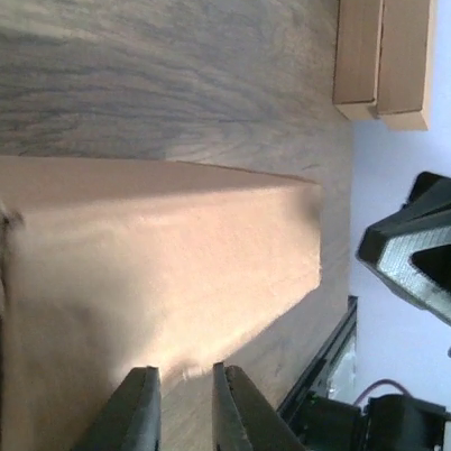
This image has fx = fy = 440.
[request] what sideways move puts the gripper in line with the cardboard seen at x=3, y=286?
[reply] Something like 1.2 inches left.
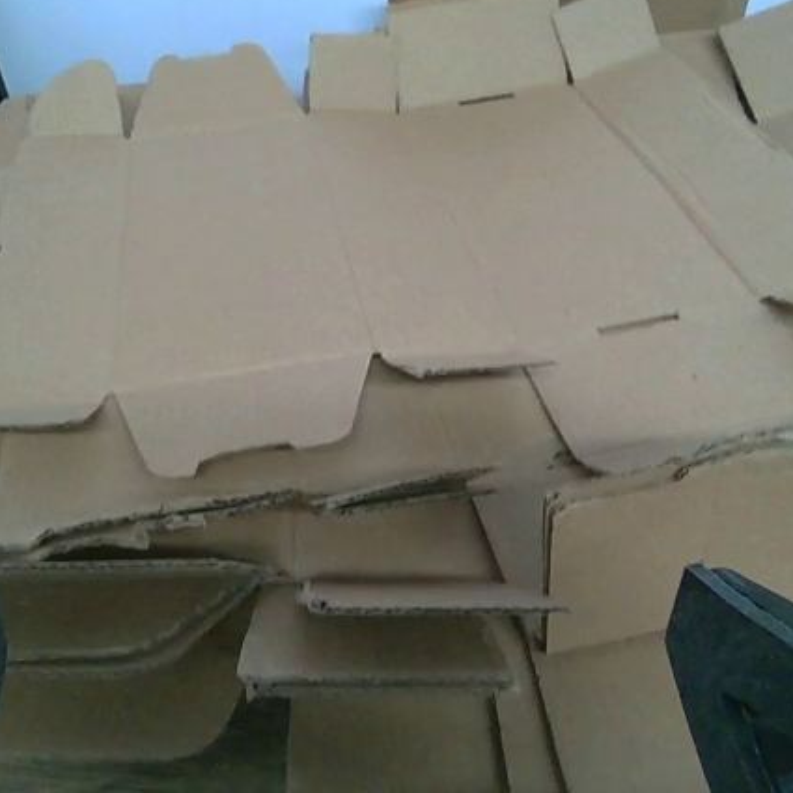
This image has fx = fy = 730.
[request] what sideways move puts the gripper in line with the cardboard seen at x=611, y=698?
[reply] Something like 2.5 inches right.
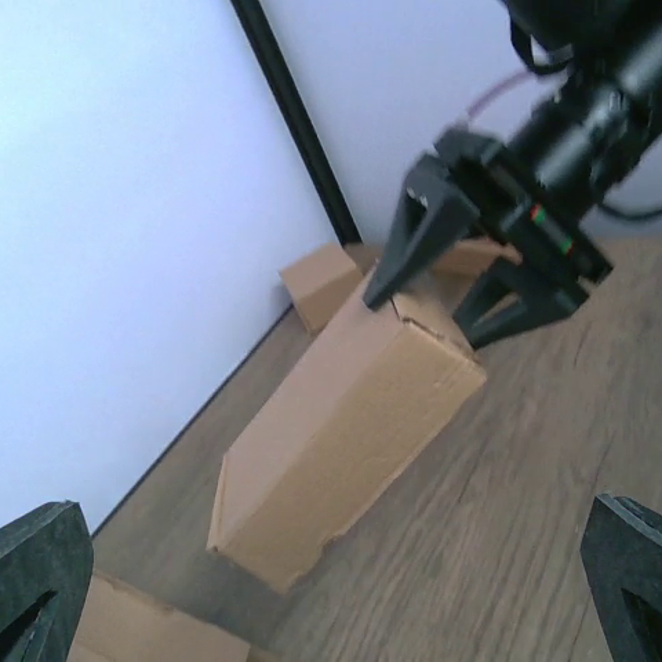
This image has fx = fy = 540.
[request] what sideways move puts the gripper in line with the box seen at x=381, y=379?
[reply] Something like 0.9 inches right.
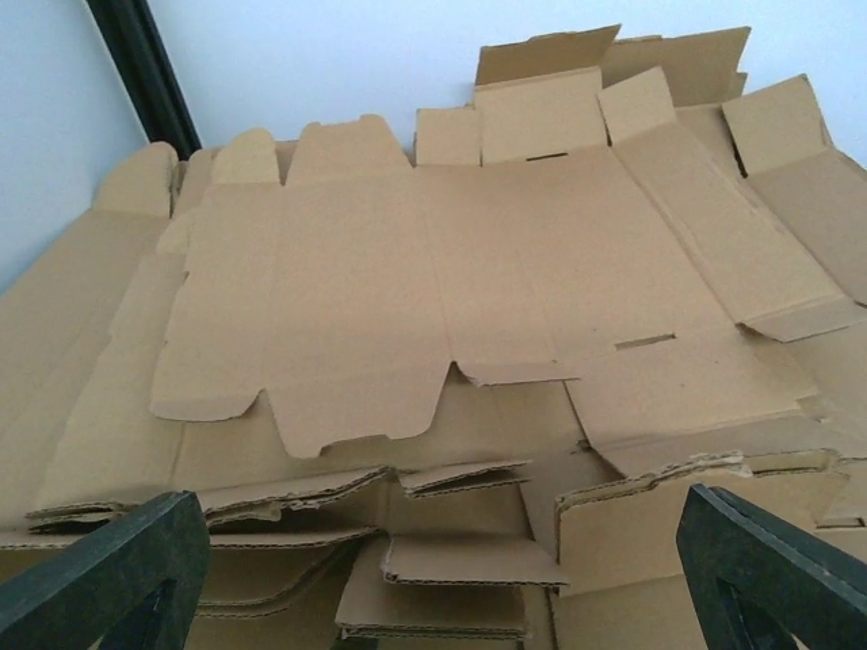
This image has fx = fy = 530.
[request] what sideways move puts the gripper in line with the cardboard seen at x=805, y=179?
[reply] Something like 9.6 inches right.
